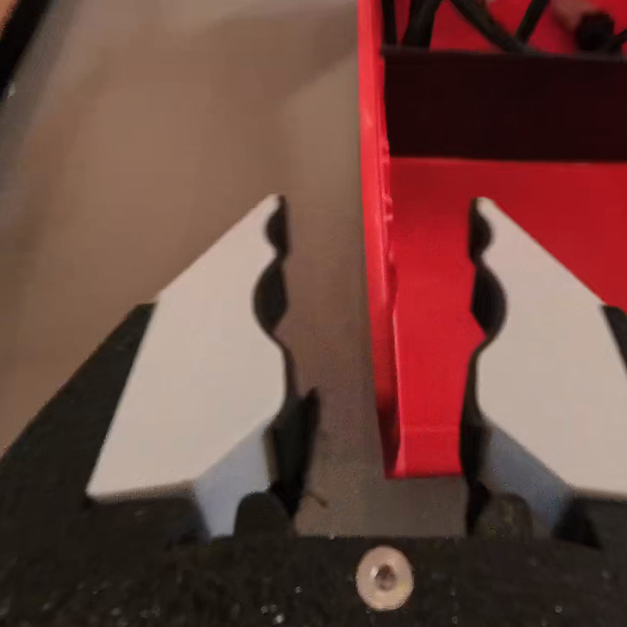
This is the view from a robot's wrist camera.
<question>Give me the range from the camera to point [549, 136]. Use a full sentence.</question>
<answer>The estimated depth of point [549, 136] from the camera is 21.2 centimetres.</answer>
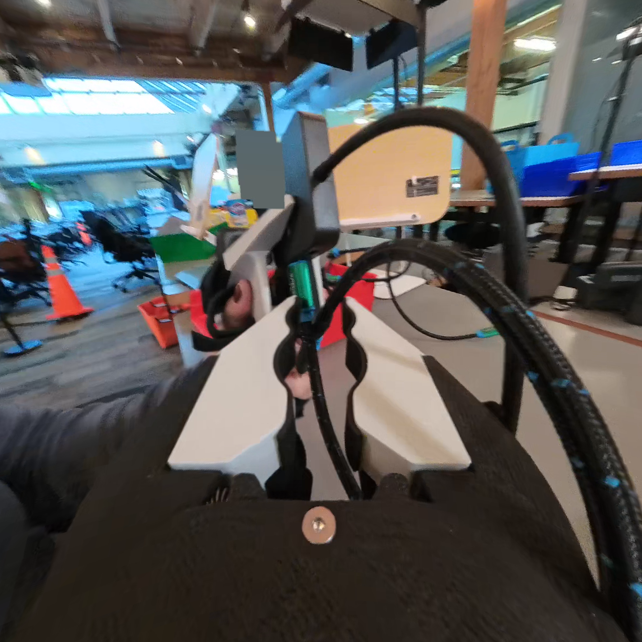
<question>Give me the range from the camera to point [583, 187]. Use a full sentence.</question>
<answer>The estimated depth of point [583, 187] from the camera is 151.9 centimetres.</answer>
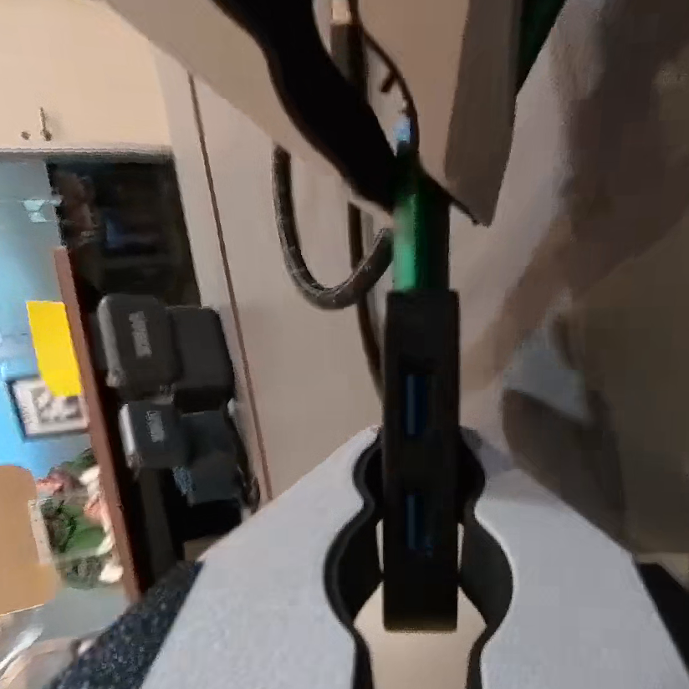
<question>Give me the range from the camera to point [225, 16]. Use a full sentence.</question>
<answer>The estimated depth of point [225, 16] from the camera is 11.3 centimetres.</answer>
